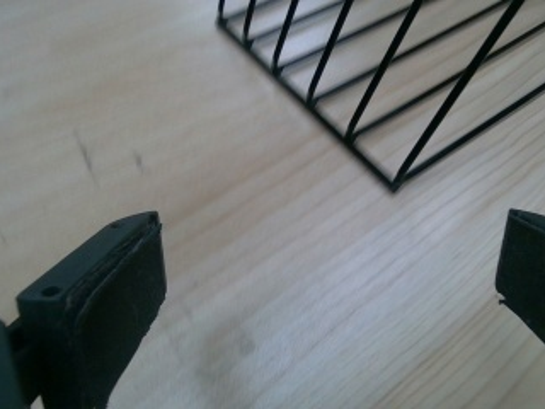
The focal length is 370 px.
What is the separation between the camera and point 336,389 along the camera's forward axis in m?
0.123

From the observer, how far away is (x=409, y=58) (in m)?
0.208

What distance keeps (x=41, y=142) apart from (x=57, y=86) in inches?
1.67

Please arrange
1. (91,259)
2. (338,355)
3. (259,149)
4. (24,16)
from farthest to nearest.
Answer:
(24,16) > (259,149) > (338,355) > (91,259)

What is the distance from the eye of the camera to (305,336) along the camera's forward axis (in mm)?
134

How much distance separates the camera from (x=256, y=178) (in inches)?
6.76

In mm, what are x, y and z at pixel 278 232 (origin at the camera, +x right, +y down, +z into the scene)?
(3, 12, 156)

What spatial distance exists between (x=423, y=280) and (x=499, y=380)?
0.040 meters

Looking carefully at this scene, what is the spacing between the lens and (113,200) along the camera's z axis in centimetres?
17.1

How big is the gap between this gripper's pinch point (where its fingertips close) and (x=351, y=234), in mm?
44

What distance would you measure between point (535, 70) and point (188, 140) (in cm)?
19.2

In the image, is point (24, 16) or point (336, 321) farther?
point (24, 16)

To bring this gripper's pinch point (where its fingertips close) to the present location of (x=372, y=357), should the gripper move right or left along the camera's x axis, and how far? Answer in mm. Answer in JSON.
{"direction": "right", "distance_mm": 20}

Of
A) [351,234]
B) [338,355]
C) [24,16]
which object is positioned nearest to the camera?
[338,355]

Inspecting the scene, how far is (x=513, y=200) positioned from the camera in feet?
0.508

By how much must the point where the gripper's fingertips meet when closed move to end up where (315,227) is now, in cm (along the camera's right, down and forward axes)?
(0.3, 0.2, 4.3)

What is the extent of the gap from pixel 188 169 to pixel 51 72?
4.63 inches

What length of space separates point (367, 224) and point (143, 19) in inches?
7.88

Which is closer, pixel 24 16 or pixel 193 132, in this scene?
pixel 193 132

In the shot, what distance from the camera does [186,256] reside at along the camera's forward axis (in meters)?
0.154

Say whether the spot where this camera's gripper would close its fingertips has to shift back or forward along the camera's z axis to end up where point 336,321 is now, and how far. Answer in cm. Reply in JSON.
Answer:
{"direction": "forward", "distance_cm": 2.2}

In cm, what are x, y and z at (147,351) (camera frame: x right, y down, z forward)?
(-4.5, 5.3, 13.6)

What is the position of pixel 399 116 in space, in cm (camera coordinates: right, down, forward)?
(6.4, -4.4, 18.4)

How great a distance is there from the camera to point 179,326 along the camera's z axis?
140 mm

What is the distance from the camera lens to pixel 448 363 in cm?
12.4

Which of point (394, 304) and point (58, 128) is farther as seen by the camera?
point (58, 128)

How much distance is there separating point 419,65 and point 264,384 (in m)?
0.181
